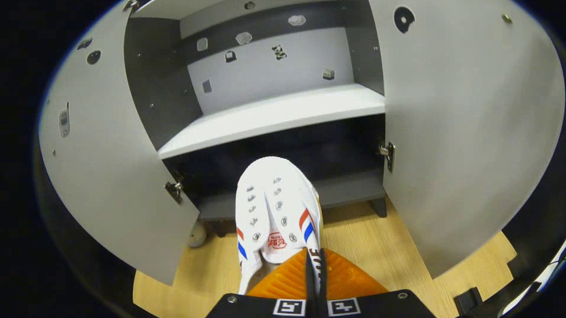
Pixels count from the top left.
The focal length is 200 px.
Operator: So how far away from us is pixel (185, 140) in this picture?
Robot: around 37.9 centimetres
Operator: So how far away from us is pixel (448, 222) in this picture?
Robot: around 14.7 centimetres
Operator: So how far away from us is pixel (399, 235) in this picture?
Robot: around 35.6 centimetres
